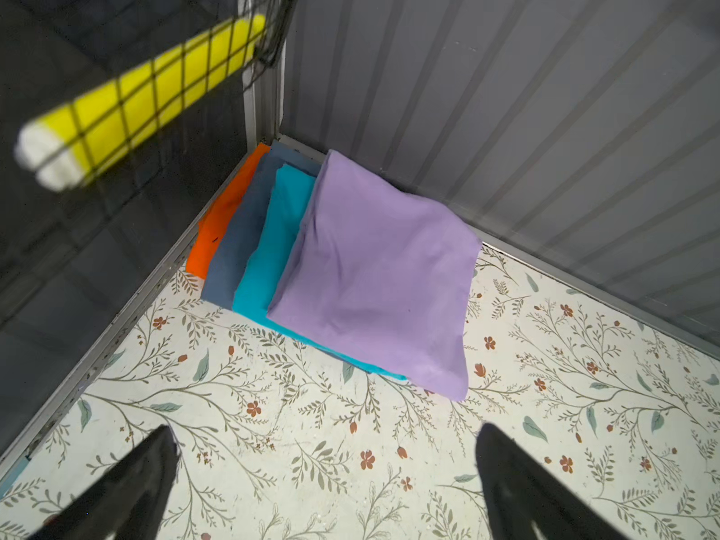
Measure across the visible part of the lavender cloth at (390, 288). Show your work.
True span ≈ 19.5 cm
Opposite edges: (362, 357), (428, 199)
Apparent span = √((428 − 362)² + (357 − 199)²) = 171 px
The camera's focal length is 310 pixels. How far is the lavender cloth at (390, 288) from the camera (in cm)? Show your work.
Distance from the camera = focal length × true span ÷ apparent span = 310 × 19.5 ÷ 171 = 35.4 cm
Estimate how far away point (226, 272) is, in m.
0.326
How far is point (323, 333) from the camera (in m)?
0.283
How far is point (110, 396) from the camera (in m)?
0.302
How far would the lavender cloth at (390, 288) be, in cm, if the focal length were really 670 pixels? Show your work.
Distance from the camera = focal length × true span ÷ apparent span = 670 × 19.5 ÷ 171 = 76.4 cm
